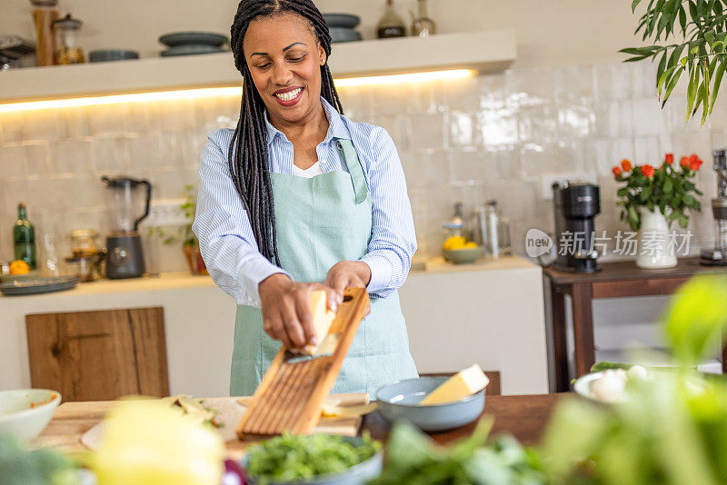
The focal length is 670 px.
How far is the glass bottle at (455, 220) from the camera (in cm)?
303.5
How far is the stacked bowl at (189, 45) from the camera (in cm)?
291.4
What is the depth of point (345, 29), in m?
2.86
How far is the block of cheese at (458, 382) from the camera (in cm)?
100.2
